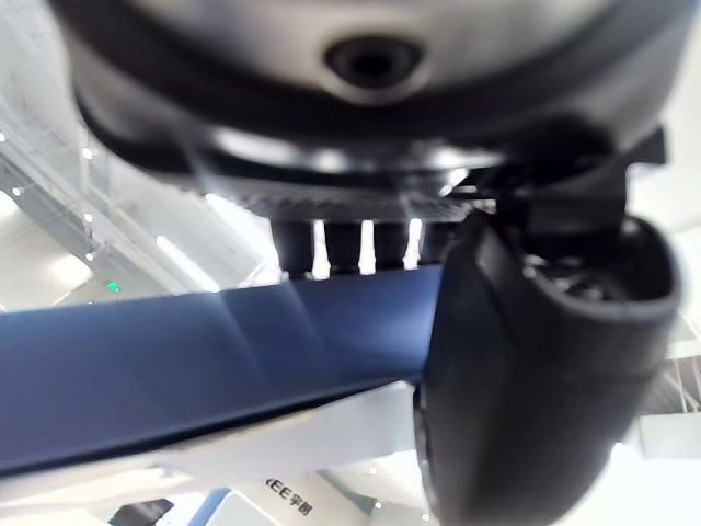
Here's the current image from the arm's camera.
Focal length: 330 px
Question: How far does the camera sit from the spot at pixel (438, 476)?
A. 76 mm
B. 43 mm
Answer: A. 76 mm

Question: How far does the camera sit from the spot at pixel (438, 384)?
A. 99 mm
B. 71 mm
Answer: B. 71 mm

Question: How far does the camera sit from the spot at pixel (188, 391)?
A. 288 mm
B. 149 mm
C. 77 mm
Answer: C. 77 mm

